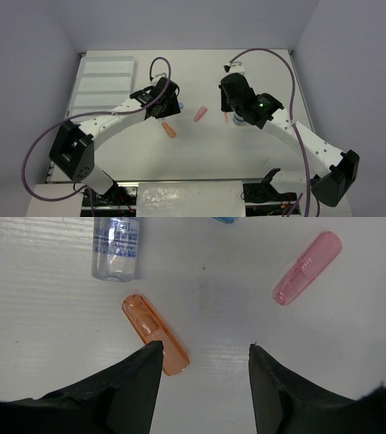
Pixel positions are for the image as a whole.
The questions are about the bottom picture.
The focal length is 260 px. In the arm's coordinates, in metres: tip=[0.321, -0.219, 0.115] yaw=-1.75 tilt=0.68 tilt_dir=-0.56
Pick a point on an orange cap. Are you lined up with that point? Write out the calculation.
Orange cap: pixel (155, 334)
Going straight down, the gripper lands at: (177, 309)
Gap right in the picture ≈ -0.021 m
Gap up in the picture ≈ -0.019 m
Picture right, in the arm's axes = (cos(yaw), sin(yaw)) = (cos(-1.75), sin(-1.75)) = (-0.178, -0.984)
Picture up, in the arm's axes = (-sin(yaw), cos(yaw)) = (0.984, -0.178)
Move = gap right × picture right + gap up × picture up = -0.021 × (-0.178, -0.984) + (-0.019) × (0.984, -0.178) = (-0.015, 0.024) m
Target = tip + move = (0.321, -0.219) + (-0.015, 0.024) = (0.306, -0.195) m
Length of the move = √((-0.015)² + 0.024²) = 0.028 m
Lined up (within 0.02 m)? 0.028 ≥ 0.02, so no
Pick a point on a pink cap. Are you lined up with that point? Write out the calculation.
Pink cap: pixel (308, 267)
Going straight down, the gripper lands at: (177, 309)
Gap right in the picture ≈ 0.127 m
Gap up in the picture ≈ 0.037 m
Picture right, in the arm's axes = (cos(yaw), sin(yaw)) = (cos(-1.75), sin(-1.75)) = (-0.178, -0.984)
Picture up, in the arm's axes = (-sin(yaw), cos(yaw)) = (0.984, -0.178)
Move = gap right × picture right + gap up × picture up = 0.127 × (-0.178, -0.984) + 0.037 × (0.984, -0.178) = (0.014, -0.132) m
Target = tip + move = (0.321, -0.219) + (0.014, -0.132) = (0.335, -0.351) m
Length of the move = √(0.014² + (-0.132)²) = 0.133 m
Lined up (within 0.02 m)? 0.133 ≥ 0.02, so no
